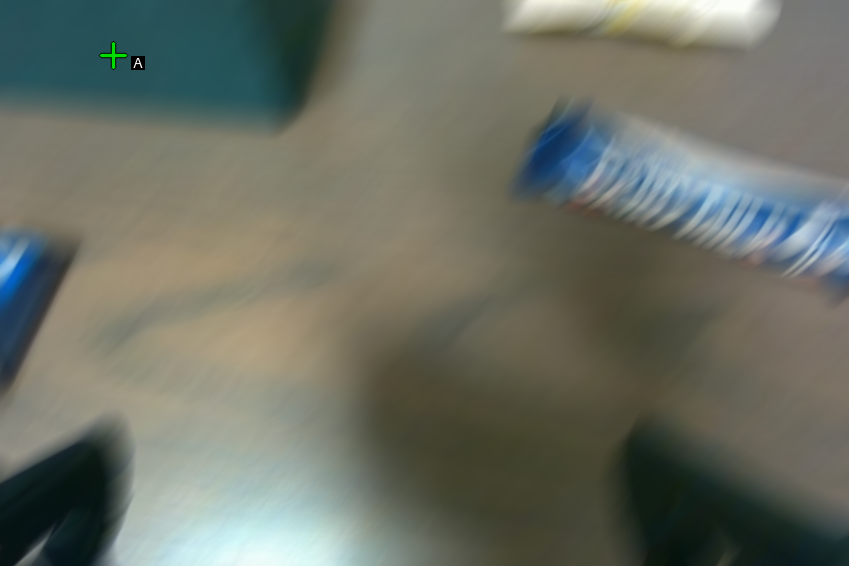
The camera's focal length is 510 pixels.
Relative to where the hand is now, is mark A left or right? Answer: left
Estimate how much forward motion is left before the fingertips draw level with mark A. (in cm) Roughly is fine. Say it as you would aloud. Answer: seventeen centimetres
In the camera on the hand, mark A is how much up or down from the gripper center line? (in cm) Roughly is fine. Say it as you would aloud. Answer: up: seven centimetres
